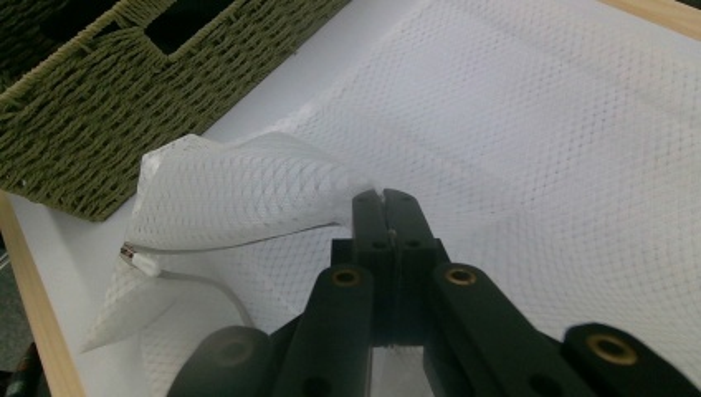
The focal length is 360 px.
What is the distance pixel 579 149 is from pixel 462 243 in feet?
0.344

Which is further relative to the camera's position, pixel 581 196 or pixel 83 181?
pixel 83 181

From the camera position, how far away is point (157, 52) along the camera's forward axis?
27.3 cm

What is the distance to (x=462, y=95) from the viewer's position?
0.286 meters

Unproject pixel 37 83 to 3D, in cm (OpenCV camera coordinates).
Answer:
(-20.8, -7.6, 23.8)

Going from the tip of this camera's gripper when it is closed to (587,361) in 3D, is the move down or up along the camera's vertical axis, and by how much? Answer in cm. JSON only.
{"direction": "down", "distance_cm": 1.7}

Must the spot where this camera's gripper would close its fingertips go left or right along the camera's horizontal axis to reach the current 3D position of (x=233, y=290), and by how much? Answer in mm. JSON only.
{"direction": "left", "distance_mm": 94}

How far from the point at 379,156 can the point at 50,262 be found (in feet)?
1.040

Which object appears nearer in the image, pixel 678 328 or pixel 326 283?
pixel 326 283

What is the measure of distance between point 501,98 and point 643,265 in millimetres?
145

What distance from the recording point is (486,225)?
0.797ft

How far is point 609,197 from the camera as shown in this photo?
0.756ft

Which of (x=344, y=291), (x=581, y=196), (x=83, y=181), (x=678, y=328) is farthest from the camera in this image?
(x=83, y=181)

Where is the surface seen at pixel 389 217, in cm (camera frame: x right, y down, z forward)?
(1.1, 0.5, 9.9)

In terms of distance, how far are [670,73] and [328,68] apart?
0.261 m

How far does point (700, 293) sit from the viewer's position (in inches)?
7.91

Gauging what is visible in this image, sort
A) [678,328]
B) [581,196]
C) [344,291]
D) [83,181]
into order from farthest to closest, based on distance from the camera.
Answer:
[83,181] > [581,196] > [678,328] > [344,291]

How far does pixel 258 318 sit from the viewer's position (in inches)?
10.13

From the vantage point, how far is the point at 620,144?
0.241m

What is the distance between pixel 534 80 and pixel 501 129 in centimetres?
5.0

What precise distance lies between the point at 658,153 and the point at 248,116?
317 mm

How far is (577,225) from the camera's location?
229 millimetres

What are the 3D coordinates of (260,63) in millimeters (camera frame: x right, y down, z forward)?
(-84, -126, 336)

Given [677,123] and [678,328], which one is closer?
[678,328]

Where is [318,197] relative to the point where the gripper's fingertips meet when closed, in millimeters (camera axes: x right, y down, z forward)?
(-22, -7, 40)

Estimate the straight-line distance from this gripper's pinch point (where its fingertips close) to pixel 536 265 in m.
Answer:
0.162

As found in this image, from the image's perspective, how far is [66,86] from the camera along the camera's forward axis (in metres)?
0.248
